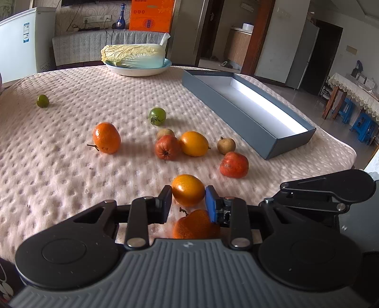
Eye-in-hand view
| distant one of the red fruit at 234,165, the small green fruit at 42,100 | small green fruit |
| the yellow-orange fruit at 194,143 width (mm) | 37 |
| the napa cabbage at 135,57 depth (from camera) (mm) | 434 |
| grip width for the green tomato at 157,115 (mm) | 28 |
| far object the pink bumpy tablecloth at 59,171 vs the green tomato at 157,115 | green tomato |
